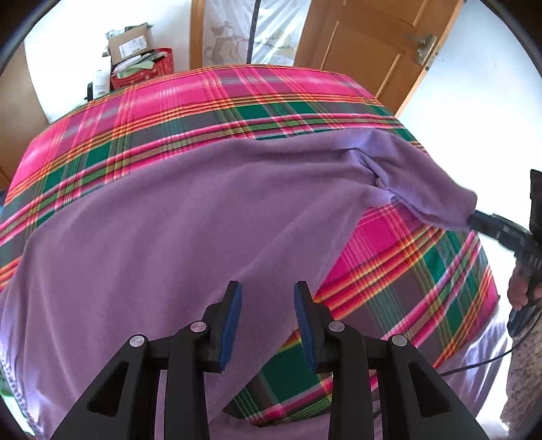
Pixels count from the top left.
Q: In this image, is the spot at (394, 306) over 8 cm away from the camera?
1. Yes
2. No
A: 1
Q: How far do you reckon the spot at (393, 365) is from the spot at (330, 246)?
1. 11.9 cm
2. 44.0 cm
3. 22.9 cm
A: 1
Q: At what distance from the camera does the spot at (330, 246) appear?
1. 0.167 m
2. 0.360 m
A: 1
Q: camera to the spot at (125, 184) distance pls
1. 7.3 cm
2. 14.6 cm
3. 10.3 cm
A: 2
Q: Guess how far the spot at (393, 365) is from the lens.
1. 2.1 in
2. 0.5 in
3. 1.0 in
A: 1
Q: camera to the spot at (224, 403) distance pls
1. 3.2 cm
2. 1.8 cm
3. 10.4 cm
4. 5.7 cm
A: 3
